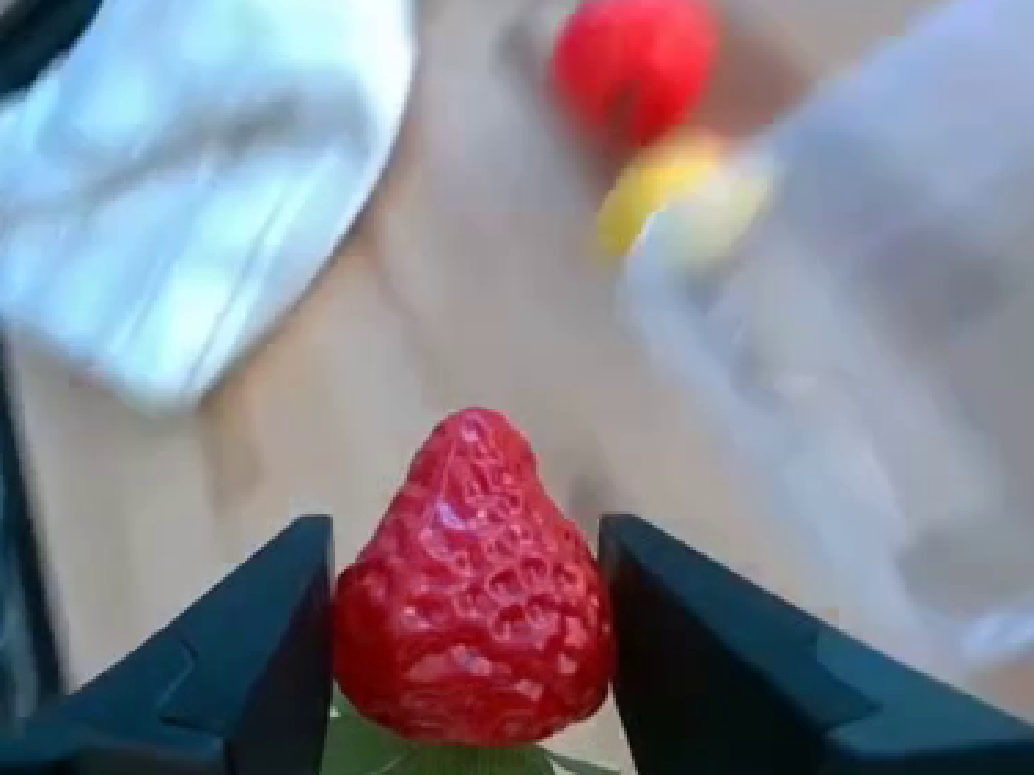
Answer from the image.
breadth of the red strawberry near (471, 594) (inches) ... 1
